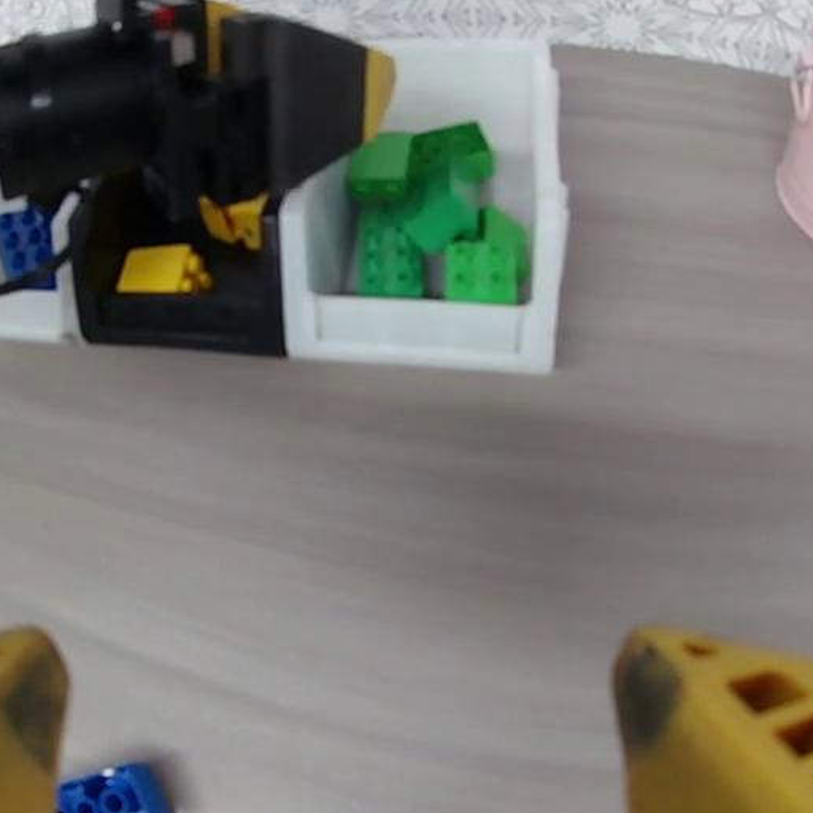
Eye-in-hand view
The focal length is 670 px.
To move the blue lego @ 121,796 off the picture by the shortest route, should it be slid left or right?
Left.
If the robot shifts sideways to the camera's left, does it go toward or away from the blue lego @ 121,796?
Toward.
